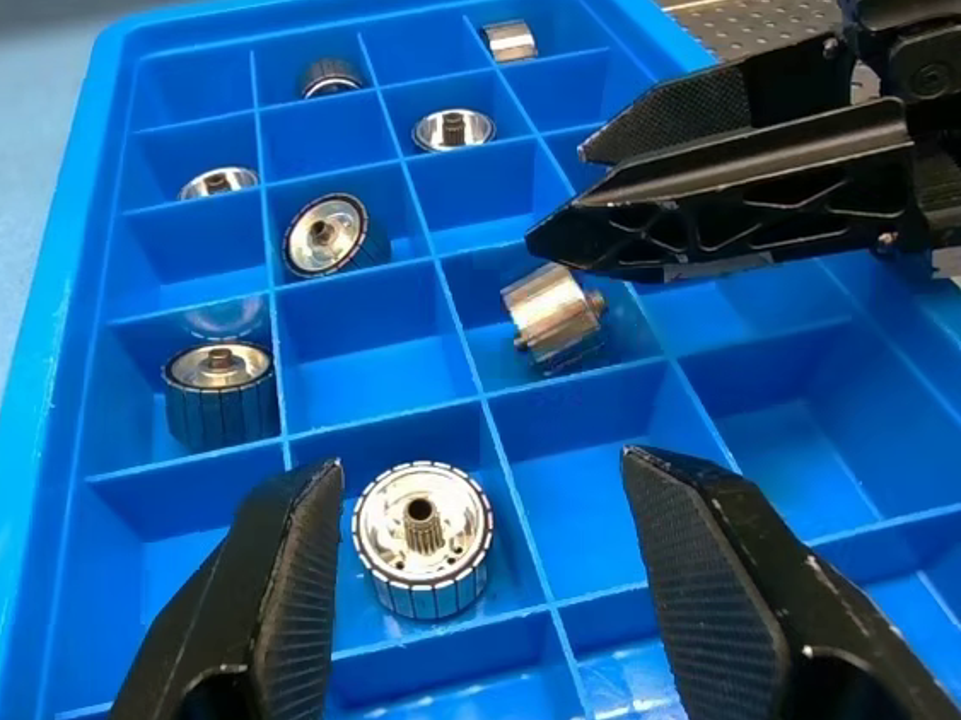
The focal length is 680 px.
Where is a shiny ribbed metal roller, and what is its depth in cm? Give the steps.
Location: (424, 519)
Edge pixels: (422, 461), (422, 618)
Apparent size = 618 - 461 = 157 px
Physical size: about 3.9 cm
Depth = focal length * physical size / apparent size = 680 * 3.9 / 157 = 16.9 cm
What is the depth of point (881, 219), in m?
0.138
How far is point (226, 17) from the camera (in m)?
0.299
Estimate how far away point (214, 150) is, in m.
0.280
